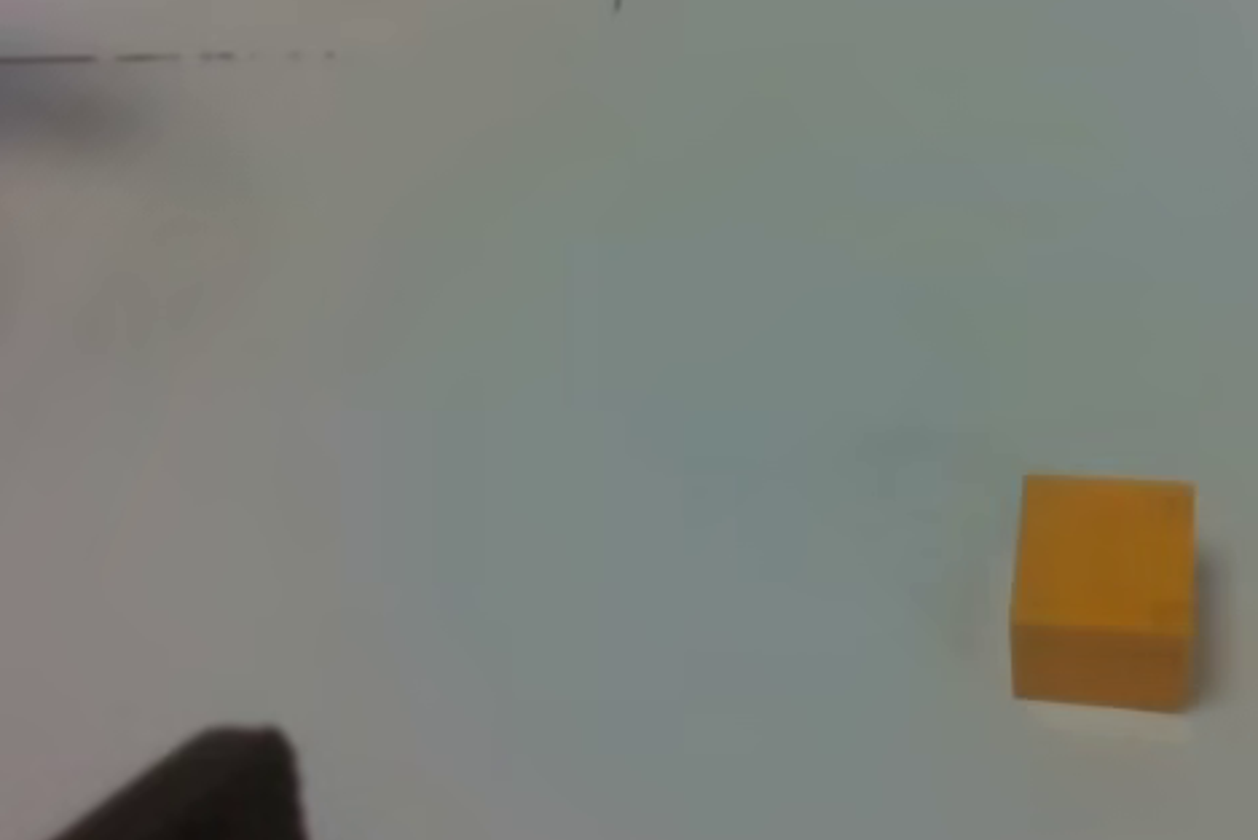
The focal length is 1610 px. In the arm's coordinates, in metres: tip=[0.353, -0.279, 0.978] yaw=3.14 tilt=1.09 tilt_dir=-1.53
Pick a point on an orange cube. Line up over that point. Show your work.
Orange cube: pixel (1103, 589)
Where the gripper would land: below the picture
Gap right in the picture ≈ 0.037 m
Gap up in the picture ≈ 0.144 m
Picture right, in the arm's axes = (cos(yaw), sin(yaw)) = (cos(3.14), sin(3.14)) = (-1.000, 0.002)
Picture up, in the arm's axes = (-sin(yaw), cos(yaw)) = (-0.002, -1.000)
Move = gap right · picture right + gap up · picture up = 0.037 · (-1.000, 0.002) + 0.144 · (-0.002, -1.000) = (-0.037, -0.144) m
Target = tip + move = (0.353, -0.279) + (-0.037, -0.144) = (0.316, -0.423) m
Length of the move = √((-0.037)² + (-0.144)²) = 0.149 m
Lined up before moving (within 0.02 m)? 0.149 ≥ 0.02, so no
